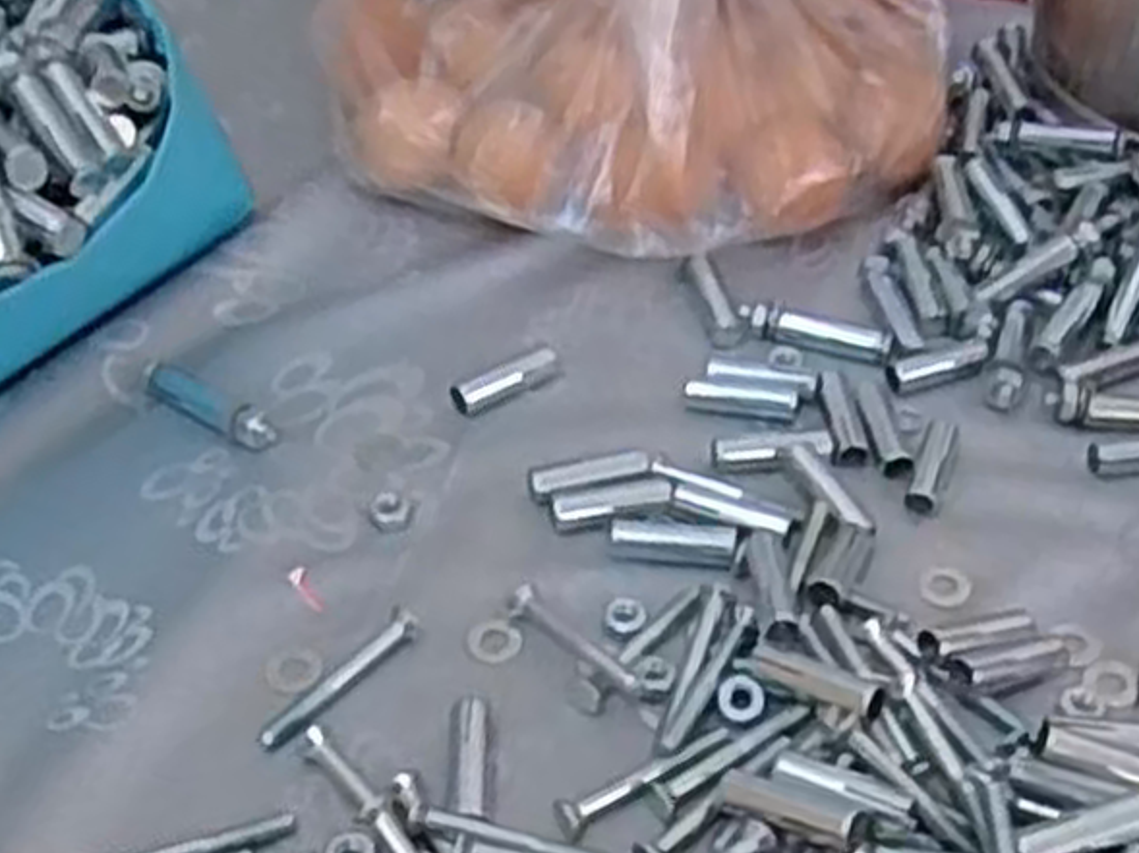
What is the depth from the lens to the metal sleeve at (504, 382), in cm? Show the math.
Opposite edges: (453, 406), (558, 358)
Real span across the line of sight ≈ 4.1 cm
Span in pixels = √((558 − 453)² + (406 − 358)²) = 115 px
Focal length ≈ 1520 px
Depth = focal length × real span / span in pixels = 1520 × 4.1 / 115 = 54.2 cm
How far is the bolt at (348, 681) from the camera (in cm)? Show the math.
Opposite edges: (261, 746), (414, 618)
Real span across the line of sight ≈ 5.7 cm
Span in pixels = √((414 − 261)² + (746 − 618)²) = 199 px
Depth = focal length × real span / span in pixels = 1520 × 5.7 / 199 = 43.5 cm
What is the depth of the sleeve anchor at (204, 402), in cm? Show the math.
Opposite edges: (146, 377), (276, 443)
Real span across the line of sight ≈ 4.9 cm
Span in pixels = √((276 − 146)² + (443 − 377)²) = 146 px
Depth = focal length × real span / span in pixels = 1520 × 4.9 / 146 = 51.0 cm
